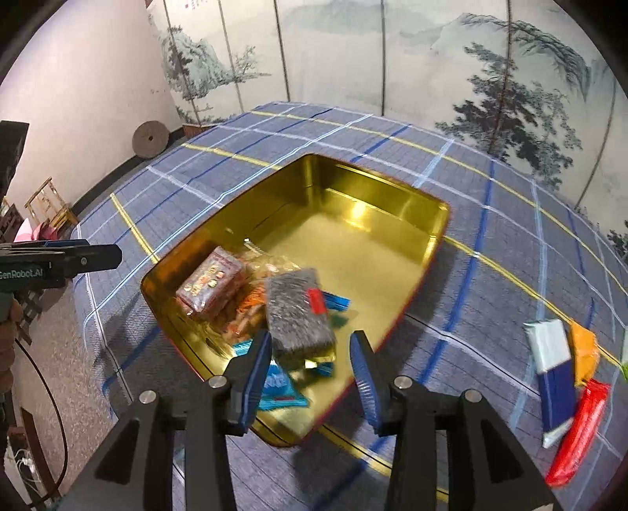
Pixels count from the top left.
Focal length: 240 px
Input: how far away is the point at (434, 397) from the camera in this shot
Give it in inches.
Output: Around 3 inches.
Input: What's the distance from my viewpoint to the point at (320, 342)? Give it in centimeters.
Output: Around 13 centimeters.
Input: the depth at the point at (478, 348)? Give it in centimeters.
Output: Around 16 centimeters.
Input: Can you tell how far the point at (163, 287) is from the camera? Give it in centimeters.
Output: Around 19 centimeters.
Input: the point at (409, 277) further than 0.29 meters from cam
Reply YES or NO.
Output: NO.
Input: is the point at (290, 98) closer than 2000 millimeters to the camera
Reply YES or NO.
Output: YES.
